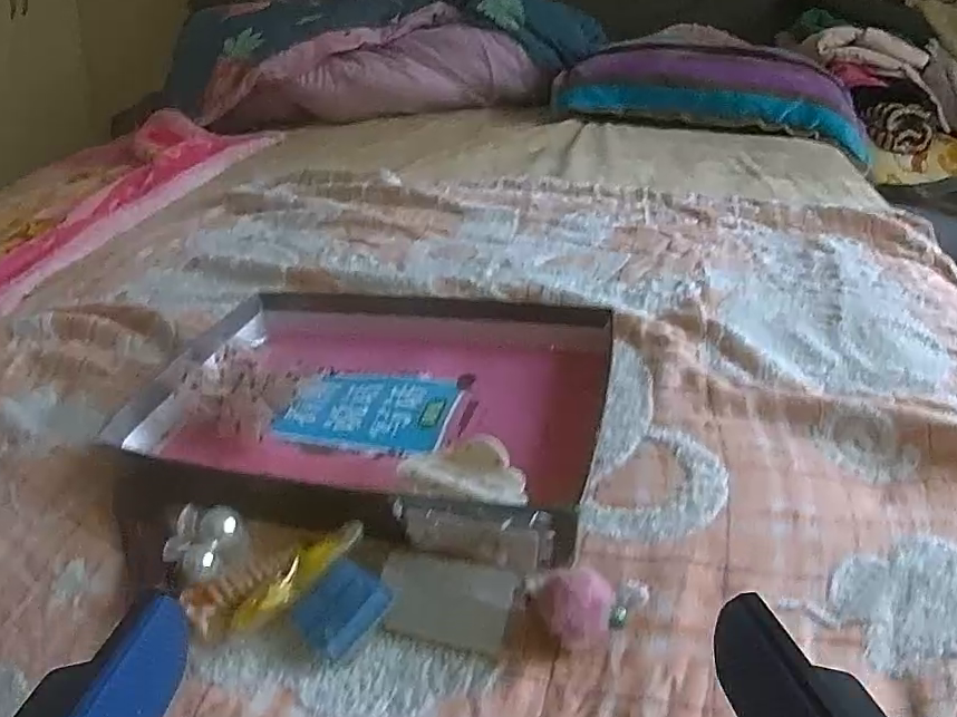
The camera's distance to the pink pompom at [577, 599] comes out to 29 cm.
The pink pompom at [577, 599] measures 4 cm across.
